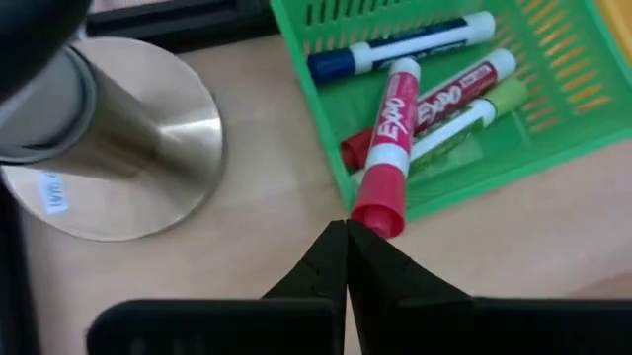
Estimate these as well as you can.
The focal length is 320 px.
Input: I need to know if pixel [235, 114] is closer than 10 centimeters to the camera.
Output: no
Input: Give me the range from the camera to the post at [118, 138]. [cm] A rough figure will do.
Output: About 12 centimeters.
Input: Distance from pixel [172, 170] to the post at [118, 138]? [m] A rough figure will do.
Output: Roughly 0.04 meters in a straight line.
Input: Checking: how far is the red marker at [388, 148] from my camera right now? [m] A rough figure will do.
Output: 0.13 meters or so.
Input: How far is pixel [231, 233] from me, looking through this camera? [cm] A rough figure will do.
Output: 17 centimeters, roughly.
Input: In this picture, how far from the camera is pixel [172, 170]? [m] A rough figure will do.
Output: 0.15 meters from the camera.
